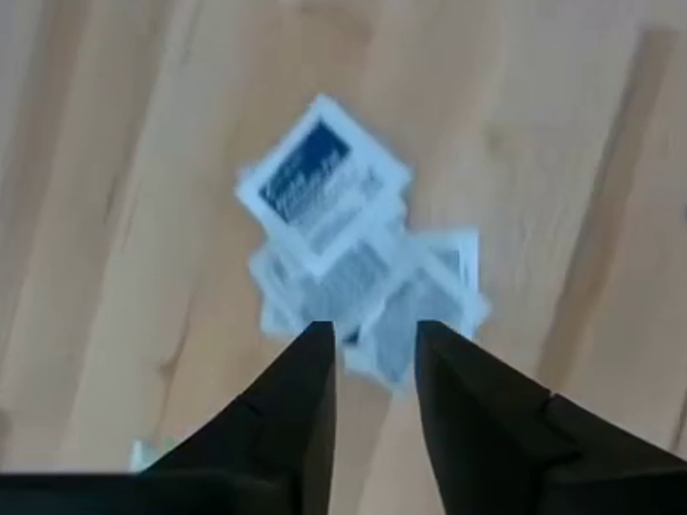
Give me the depth of pixel (635, 96). Answer: 7.4 inches
Between pixel (325, 15) and pixel (334, 300), how far is it? Answer: 4.3 inches
what depth is pixel (101, 318) at Answer: 9.9 inches
Distance from camera to pixel (357, 431): does it exceed 4 inches? (Y/N) Answer: Y
